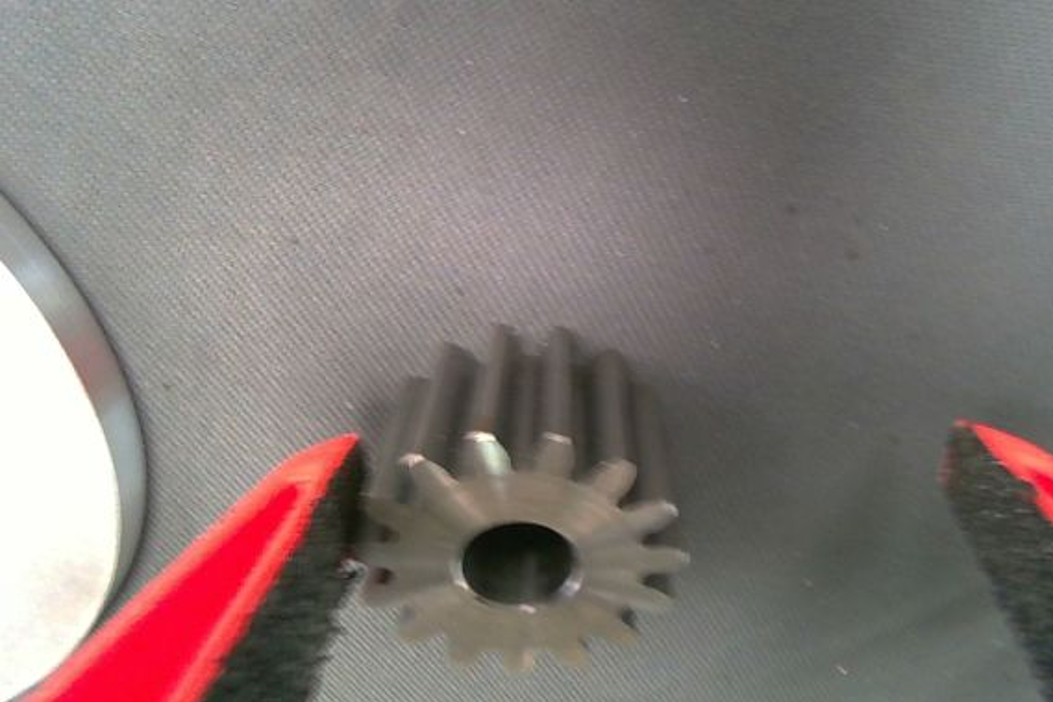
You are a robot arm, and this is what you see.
The real-world width of the planetary gear is close to 0.034 metres.
The planetary gear lies at roughly 0.086 metres from the camera.
